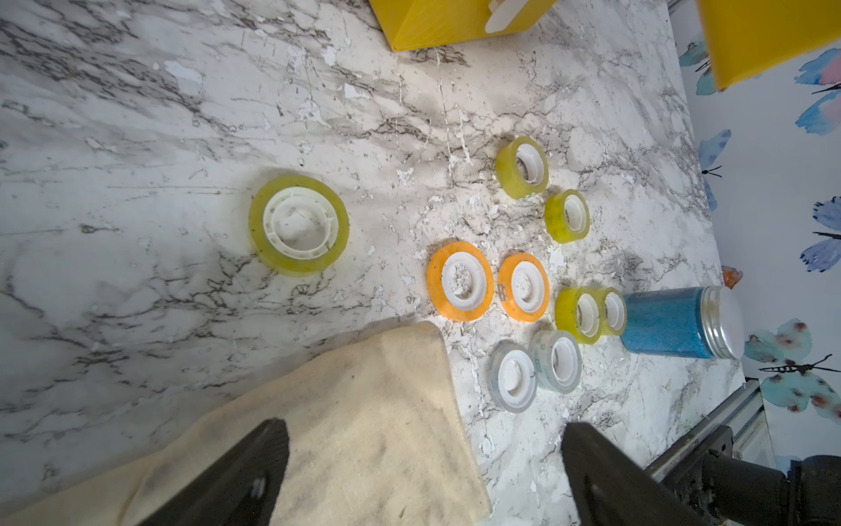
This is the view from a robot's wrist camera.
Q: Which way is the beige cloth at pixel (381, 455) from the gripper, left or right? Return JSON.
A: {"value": "left"}
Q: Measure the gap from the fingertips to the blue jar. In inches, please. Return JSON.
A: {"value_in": 11.6}
